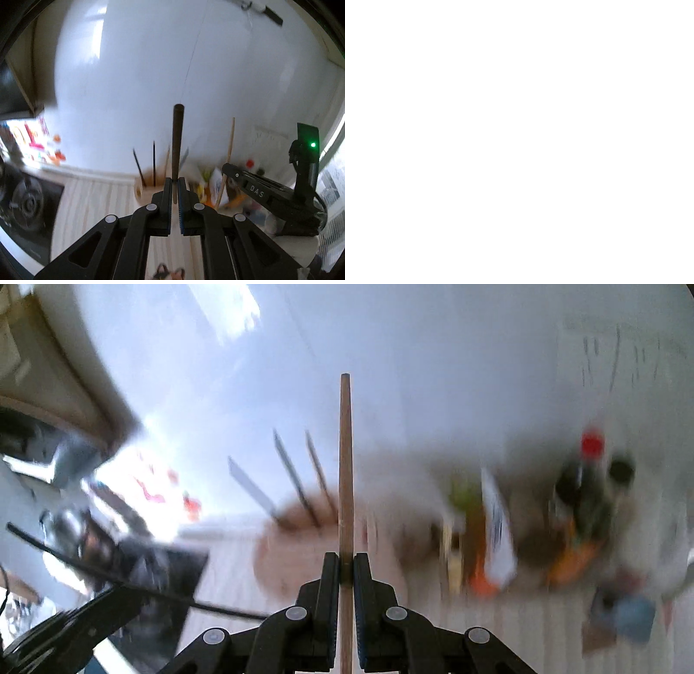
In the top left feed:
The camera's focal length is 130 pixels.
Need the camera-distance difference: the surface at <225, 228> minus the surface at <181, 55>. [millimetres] -168
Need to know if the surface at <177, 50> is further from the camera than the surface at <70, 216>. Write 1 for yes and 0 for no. 0
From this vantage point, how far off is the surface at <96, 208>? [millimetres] 391
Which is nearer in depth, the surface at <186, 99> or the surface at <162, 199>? surface at <162, 199>
